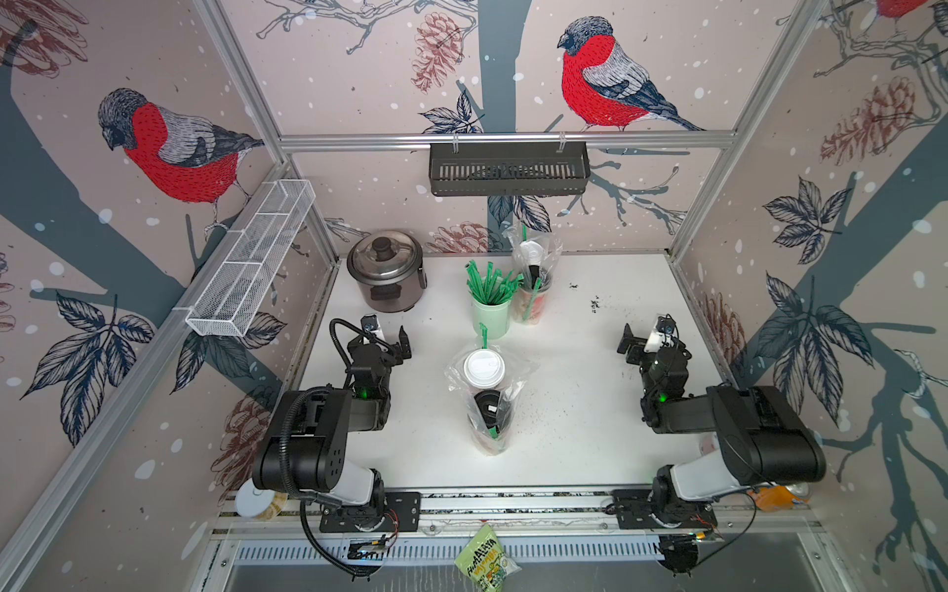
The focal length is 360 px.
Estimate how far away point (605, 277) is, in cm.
116.7
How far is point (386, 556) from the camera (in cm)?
71.1
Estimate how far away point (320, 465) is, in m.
0.442
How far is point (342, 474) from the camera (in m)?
0.490
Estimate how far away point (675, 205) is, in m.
1.136
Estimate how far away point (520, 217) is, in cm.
118.4
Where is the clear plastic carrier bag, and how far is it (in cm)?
(535, 252), 99.2 cm
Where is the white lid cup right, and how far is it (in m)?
(533, 250), 0.996 m
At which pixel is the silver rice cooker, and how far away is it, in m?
(389, 272), 0.938 m
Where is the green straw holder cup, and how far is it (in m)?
(495, 317), 0.964 m
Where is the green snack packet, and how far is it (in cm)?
(483, 556), 69.5 cm
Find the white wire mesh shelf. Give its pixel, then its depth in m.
(281, 203), 0.931 m
